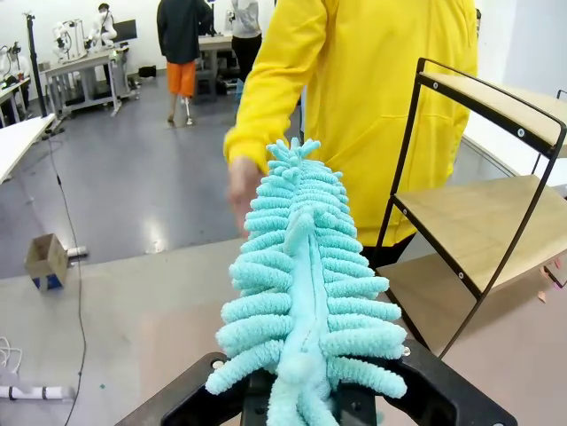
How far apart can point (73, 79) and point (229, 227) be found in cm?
455.8

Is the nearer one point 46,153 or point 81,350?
point 81,350

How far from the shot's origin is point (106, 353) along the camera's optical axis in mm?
1271

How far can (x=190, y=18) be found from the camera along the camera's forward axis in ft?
8.973

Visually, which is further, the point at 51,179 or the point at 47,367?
the point at 51,179

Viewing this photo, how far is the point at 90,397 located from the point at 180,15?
11.063 ft

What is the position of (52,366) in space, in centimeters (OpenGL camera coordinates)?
(-116.2, -67.1, -115.6)

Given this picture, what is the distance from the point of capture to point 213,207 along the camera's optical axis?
7.214ft

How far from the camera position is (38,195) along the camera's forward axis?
2.300 metres

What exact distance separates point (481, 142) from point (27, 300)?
8.046 feet

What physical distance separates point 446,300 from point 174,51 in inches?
136.97

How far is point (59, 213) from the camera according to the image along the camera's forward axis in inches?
82.98

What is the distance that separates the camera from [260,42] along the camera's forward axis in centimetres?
284.0

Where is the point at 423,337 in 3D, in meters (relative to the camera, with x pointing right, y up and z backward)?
(0.203, -0.164, -0.440)

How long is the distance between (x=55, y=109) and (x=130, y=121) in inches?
63.31

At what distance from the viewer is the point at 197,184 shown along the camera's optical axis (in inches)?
95.52

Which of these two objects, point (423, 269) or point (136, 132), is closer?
point (423, 269)

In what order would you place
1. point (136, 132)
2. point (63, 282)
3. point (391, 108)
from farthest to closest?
point (136, 132), point (63, 282), point (391, 108)

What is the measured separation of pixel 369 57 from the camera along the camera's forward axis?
49.1 cm

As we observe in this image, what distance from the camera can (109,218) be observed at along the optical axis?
6.775 feet

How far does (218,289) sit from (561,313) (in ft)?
4.906

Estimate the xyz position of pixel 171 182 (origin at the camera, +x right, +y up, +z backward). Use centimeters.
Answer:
(-95.9, 37.9, -244.2)

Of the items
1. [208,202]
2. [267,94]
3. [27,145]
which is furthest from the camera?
[208,202]
